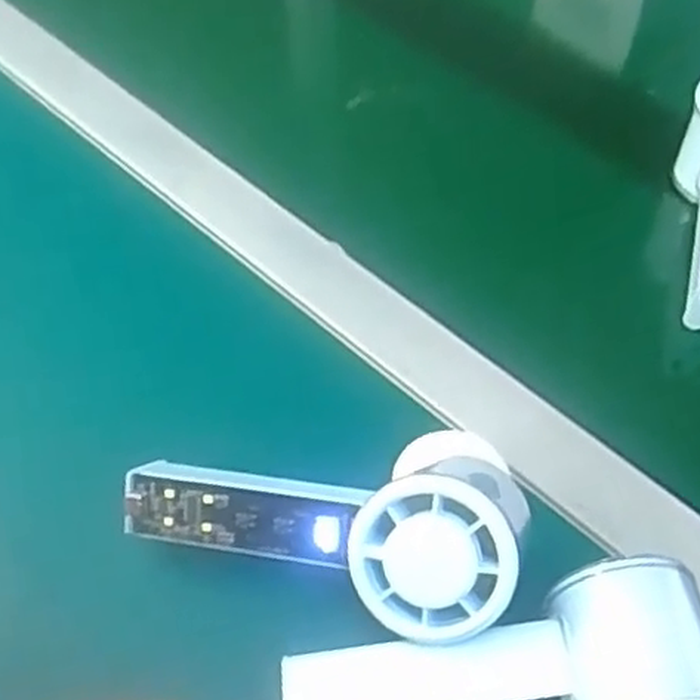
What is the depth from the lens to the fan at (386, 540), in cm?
34.3
